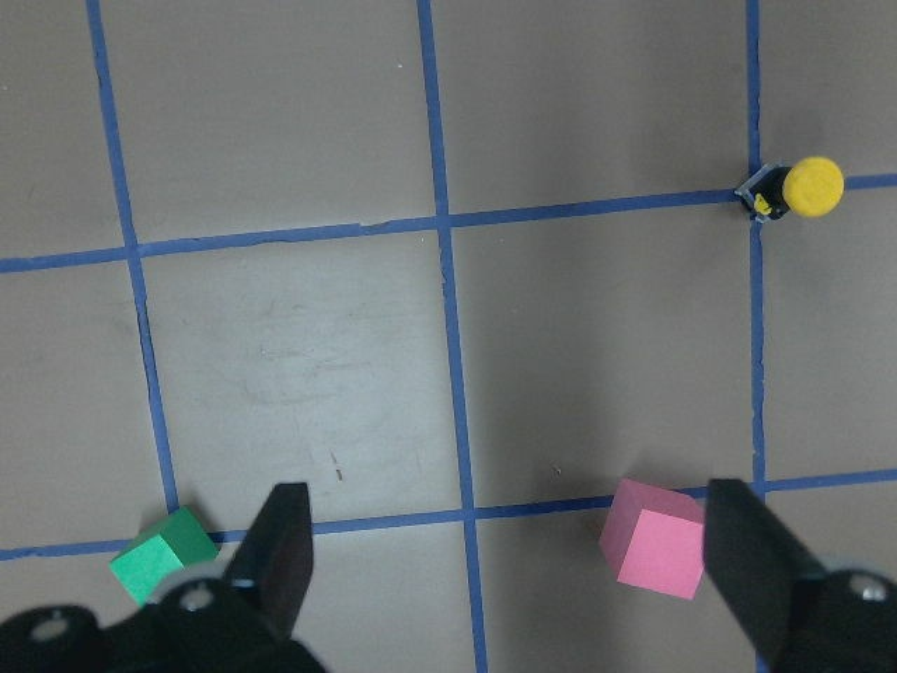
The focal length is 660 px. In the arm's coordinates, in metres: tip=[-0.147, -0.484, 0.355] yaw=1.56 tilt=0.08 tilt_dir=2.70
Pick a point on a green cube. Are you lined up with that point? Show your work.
Green cube: at (175, 543)
Spot straight below the gripper: (470, 321)
Gap right in the picture ≈ -0.227 m
Gap up in the picture ≈ -0.161 m
Picture right, in the arm's axes = (cos(yaw), sin(yaw)) = (cos(1.56), sin(1.56)) = (0.011, 1.000)
Picture up, in the arm's axes = (-sin(yaw), cos(yaw)) = (-1.000, 0.011)
Move = gap right × picture right + gap up × picture up = -0.227 × (0.011, 1.000) + (-0.161) × (-1.000, 0.011) = (0.159, -0.229) m
Target = tip + move = (-0.147, -0.484) + (0.159, -0.229) = (0.012, -0.713) m
Distance to move = √(0.159² + (-0.229)²) = 0.279 m
Lined up (within 0.02 m)? 0.279 ≥ 0.02, so no
